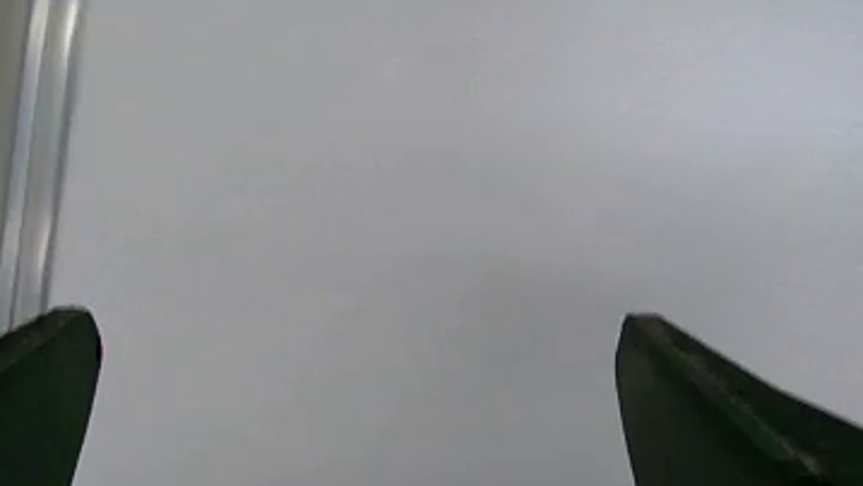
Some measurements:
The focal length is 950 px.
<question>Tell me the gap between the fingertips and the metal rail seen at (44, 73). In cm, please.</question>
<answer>About 37.6 centimeters straight-line.</answer>
